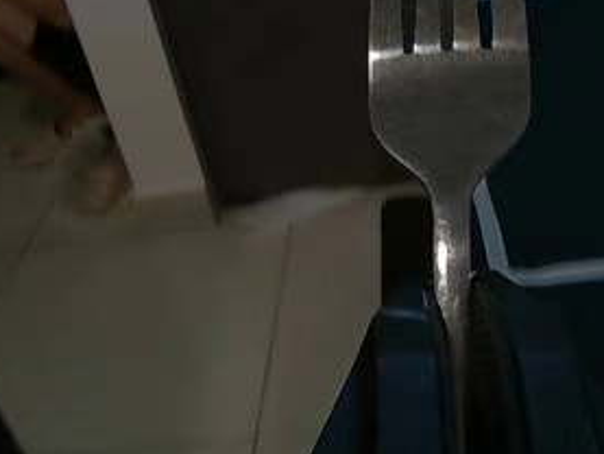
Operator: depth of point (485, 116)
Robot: From where the picture was taken, point (485, 116) is about 0.117 m away.
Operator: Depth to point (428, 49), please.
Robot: From the lens, point (428, 49) is about 0.125 m away.
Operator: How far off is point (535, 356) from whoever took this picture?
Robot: Point (535, 356) has a depth from the camera of 0.080 m.
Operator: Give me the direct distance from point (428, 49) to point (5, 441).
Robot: From point (428, 49) to point (5, 441) it is 0.754 m.
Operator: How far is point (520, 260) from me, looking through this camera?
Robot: Looking through the camera, point (520, 260) is about 1.299 m away.
